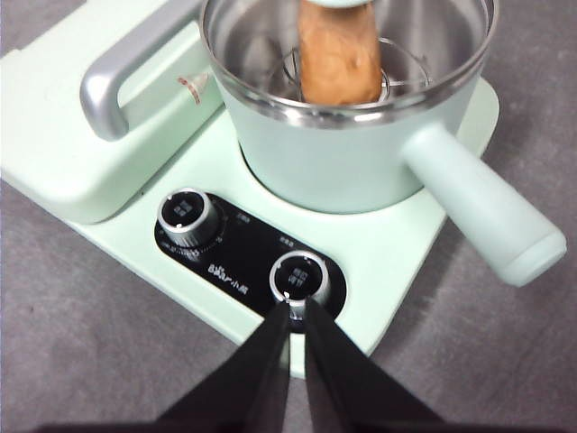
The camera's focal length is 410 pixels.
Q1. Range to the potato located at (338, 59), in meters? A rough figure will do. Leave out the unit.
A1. 0.23

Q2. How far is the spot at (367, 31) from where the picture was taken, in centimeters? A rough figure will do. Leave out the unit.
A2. 23

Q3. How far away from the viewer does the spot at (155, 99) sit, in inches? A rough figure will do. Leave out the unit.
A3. 11

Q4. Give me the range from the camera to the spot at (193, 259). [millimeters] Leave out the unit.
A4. 257

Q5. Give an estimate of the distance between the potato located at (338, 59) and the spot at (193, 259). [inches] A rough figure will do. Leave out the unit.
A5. 6

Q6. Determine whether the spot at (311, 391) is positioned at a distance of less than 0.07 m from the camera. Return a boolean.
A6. False

